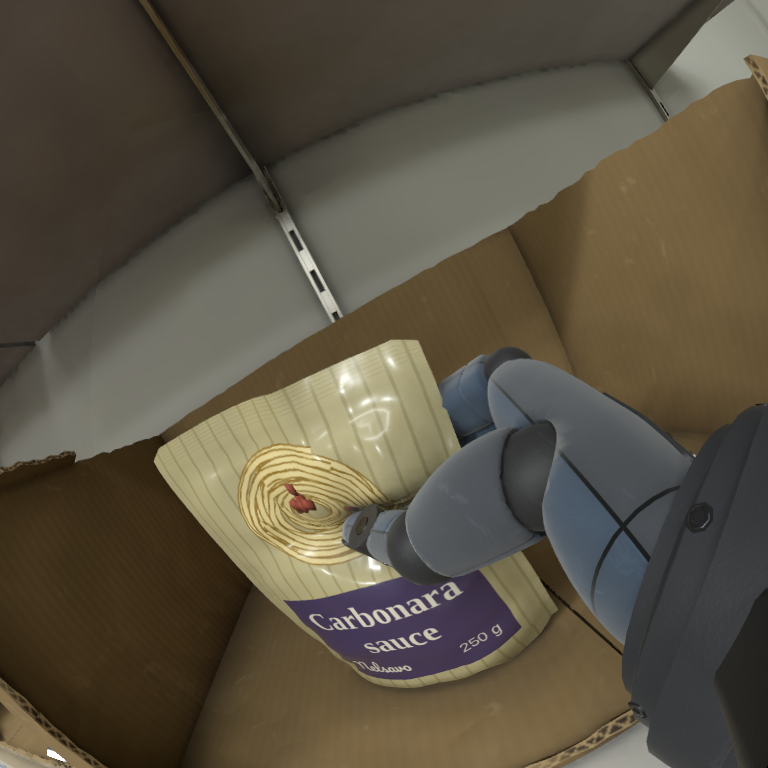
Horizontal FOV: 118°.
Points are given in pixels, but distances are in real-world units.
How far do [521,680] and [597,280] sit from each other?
26.2 centimetres

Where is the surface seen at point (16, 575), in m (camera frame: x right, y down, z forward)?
(-0.210, 0.109, 0.117)

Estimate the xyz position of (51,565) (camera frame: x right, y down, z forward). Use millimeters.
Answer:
(-206, 113, 146)

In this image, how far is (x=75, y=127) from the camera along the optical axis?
14.3cm

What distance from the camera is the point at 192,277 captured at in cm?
37.2

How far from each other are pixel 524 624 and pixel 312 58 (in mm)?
395

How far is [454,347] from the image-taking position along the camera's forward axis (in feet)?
1.041

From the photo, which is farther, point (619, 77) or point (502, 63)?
point (619, 77)

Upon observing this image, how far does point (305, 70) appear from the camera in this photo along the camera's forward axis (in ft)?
0.734

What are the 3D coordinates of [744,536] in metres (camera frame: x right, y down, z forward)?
(0.037, 0.016, 0.023)

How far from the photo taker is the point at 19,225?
176 millimetres

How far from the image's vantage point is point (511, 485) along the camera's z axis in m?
0.068

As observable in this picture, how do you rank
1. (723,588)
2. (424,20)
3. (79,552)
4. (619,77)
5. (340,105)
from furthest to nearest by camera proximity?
(619,77) > (340,105) > (424,20) > (79,552) > (723,588)

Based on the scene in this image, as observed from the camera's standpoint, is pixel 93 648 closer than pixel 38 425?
Yes

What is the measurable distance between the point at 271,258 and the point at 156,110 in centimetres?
20.6

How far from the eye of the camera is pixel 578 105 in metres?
0.360

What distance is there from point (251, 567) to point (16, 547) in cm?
15.6

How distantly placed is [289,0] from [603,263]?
0.928 feet

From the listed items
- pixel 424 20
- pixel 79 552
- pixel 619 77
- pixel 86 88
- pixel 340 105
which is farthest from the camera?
pixel 619 77

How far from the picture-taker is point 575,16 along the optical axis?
0.735ft

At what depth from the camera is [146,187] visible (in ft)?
0.851

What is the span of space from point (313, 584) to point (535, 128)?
1.681 feet

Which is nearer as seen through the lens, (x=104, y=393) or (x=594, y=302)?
(x=594, y=302)
